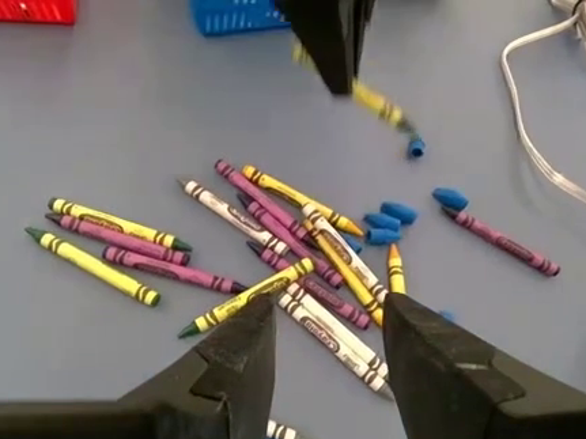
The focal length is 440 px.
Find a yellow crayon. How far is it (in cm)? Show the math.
Position in the image: (56, 245)
Edge pixels: (28, 228), (158, 302)
Size in pixels = sqrt((158 - 28)^2 + (302 - 228)^2) = 150 px
Actual size: about 9.3 cm
Distance from the camera = focal length * actual size / size in pixels = 440 * 9.3 / 150 = 27.3 cm
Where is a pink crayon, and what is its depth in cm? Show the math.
Position in the image: (461, 218)
Edge pixels: (442, 207), (556, 272)
Size in pixels = sqrt((556 - 442)^2 + (272 - 207)^2) = 131 px
Actual size: about 9.0 cm
Distance from the camera = focal length * actual size / size in pixels = 440 * 9.0 / 131 = 30.2 cm
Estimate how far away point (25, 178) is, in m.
0.28
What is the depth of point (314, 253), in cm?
28.5
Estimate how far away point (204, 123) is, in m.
0.33
